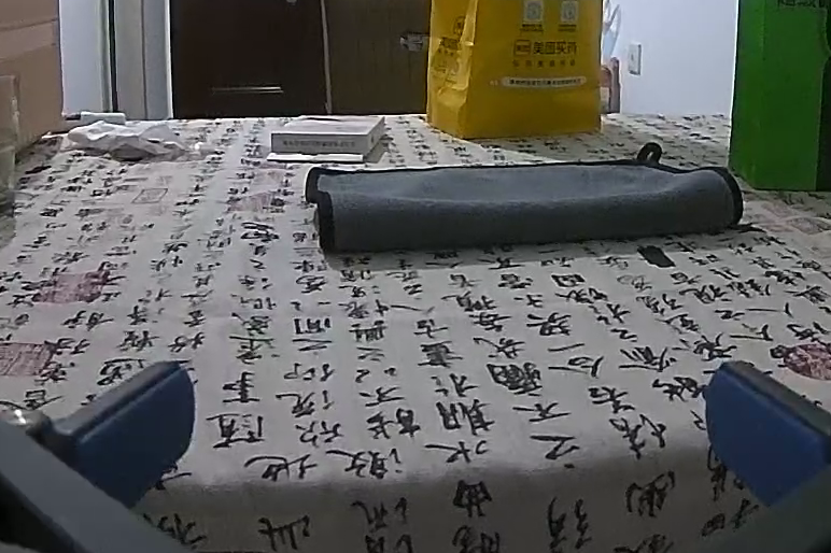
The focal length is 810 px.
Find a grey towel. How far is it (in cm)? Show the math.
Pixel: (527, 206)
Opposite edges: (314, 214), (740, 186)
Size in pixels = √((740 - 314)² + (214 - 186)²) = 427 px
Actual size ≈ 29.0 cm
Distance = focal length · actual size / size in pixels = 810 · 29.0 / 427 = 55.0 cm
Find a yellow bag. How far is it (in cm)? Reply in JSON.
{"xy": [522, 4], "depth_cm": 82.7}
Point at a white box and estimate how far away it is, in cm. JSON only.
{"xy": [328, 136], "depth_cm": 75.9}
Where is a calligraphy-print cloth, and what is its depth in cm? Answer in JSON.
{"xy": [458, 316], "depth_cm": 39.7}
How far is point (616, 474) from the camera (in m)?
0.269
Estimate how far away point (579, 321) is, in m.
0.391
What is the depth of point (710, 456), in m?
0.274
